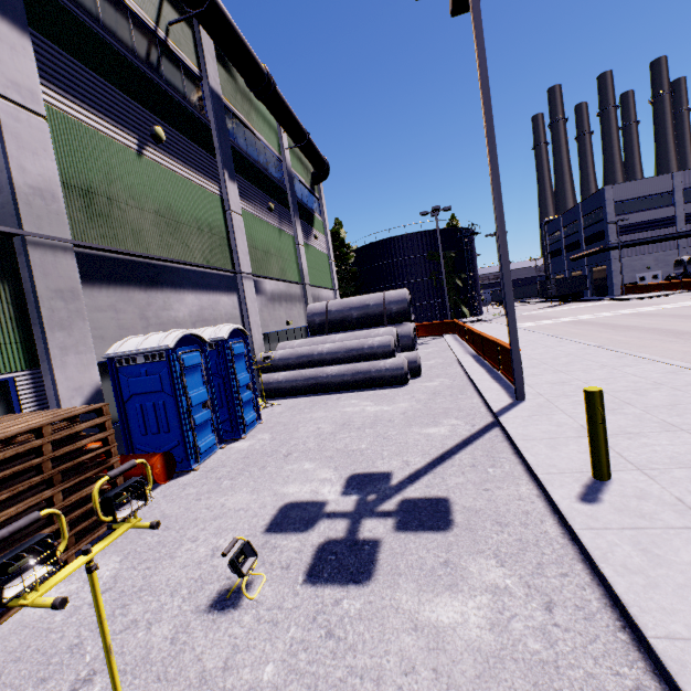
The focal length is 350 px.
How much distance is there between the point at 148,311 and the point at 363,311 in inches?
436

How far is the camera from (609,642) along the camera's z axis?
2.68 m

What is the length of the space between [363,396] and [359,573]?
805 cm

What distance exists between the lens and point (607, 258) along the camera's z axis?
1966 inches

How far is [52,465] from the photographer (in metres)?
4.88

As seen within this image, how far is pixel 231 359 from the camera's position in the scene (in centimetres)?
919

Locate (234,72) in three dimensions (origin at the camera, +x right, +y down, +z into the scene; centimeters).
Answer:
(-519, -1278, 1643)

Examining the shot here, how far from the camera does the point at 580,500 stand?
422 centimetres

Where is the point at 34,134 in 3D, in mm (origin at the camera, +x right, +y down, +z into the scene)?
(-6064, -4126, 6861)

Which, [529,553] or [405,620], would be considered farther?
[529,553]

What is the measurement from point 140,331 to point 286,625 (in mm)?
8036

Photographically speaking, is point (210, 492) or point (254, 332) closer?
point (210, 492)

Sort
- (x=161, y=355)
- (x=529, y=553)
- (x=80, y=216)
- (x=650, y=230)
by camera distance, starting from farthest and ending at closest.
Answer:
(x=650, y=230) → (x=80, y=216) → (x=161, y=355) → (x=529, y=553)

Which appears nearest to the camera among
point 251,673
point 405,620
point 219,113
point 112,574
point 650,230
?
point 251,673

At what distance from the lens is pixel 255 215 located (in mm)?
16677

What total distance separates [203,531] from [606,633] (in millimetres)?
4680

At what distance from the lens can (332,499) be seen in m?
5.41

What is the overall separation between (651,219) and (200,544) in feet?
211

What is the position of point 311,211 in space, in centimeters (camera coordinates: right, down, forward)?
(-253, -1003, 2634)

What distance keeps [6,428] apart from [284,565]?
13.3ft

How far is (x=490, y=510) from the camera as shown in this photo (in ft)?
14.9

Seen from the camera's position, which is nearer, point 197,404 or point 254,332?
point 197,404

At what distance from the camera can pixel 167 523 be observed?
17.8ft
